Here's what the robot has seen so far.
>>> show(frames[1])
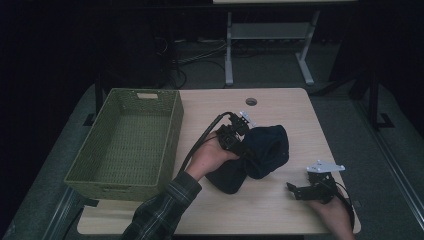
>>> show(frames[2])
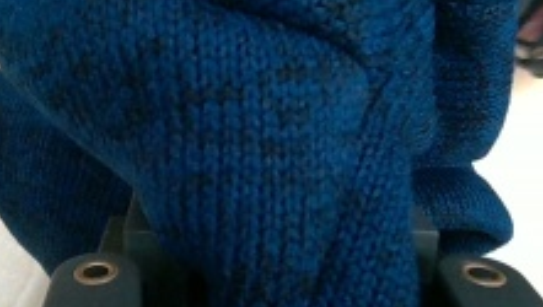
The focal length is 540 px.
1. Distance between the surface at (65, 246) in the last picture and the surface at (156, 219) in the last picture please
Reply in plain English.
As the crow flies, the surface at (65, 246) in the last picture to the surface at (156, 219) in the last picture is 5.0 centimetres.
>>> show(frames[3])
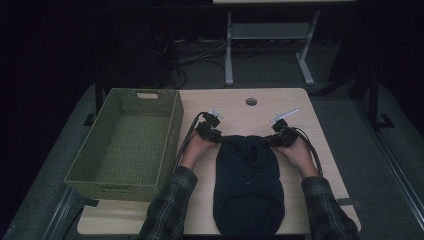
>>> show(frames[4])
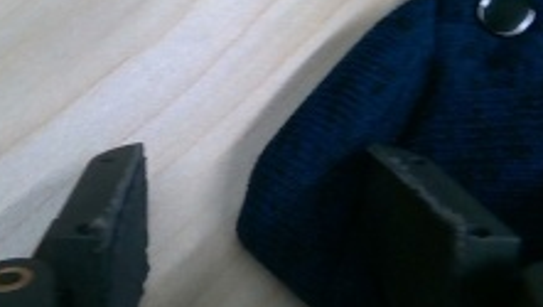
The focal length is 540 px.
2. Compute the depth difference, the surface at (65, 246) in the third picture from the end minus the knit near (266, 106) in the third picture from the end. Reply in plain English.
The depth gap between the knit near (266, 106) in the third picture from the end and the farther surface at (65, 246) in the third picture from the end is 4.4 centimetres.
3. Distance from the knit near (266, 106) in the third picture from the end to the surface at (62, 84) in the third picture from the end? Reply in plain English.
Going straight from the surface at (62, 84) in the third picture from the end to the knit near (266, 106) in the third picture from the end covers 3.1 centimetres.
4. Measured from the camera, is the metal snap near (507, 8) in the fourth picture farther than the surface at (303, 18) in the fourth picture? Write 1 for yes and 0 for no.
0
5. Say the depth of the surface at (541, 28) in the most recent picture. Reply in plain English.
The camera is separated from the surface at (541, 28) in the most recent picture by 11.5 centimetres.
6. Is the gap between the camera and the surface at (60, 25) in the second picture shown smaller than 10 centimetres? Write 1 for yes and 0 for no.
1
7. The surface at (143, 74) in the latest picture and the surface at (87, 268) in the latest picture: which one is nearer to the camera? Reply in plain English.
Comparing the surface at (143, 74) in the latest picture and the surface at (87, 268) in the latest picture, the smaller distance from the camera belongs to the surface at (87, 268) in the latest picture.
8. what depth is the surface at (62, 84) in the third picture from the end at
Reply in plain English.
The z-distance from the camera to the surface at (62, 84) in the third picture from the end is 7.6 centimetres.
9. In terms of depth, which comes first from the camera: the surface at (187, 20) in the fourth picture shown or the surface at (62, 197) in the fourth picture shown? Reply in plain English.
Looking at the surface at (187, 20) in the fourth picture shown and the surface at (62, 197) in the fourth picture shown, the camera sits closer to the surface at (62, 197) in the fourth picture shown.
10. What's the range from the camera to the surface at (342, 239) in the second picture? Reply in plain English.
From where the picture was taken, the surface at (342, 239) in the second picture is about 7.3 centimetres away.
